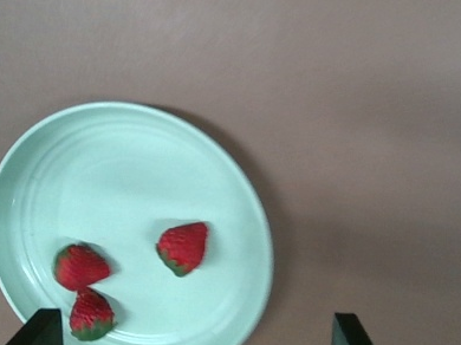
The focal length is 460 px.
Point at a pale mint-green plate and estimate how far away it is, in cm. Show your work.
Pixel: (106, 173)
Endpoints: (16, 142), (244, 340)
Apparent span = √((244 - 16)² + (340 - 142)²) = 302 px
Physical span ≈ 19.9 cm
Distance = focal length × physical span / apparent span = 460 × 19.9 / 302 = 30.3 cm
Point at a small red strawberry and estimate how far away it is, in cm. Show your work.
Pixel: (180, 248)
Endpoints: (166, 264), (205, 224)
Apparent span = √((205 - 166)² + (264 - 224)²) = 56 px
Physical span ≈ 3.6 cm
Distance = focal length × physical span / apparent span = 460 × 3.6 / 56 = 29.6 cm
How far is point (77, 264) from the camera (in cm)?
31.9
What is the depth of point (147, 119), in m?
0.291
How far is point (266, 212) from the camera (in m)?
0.306
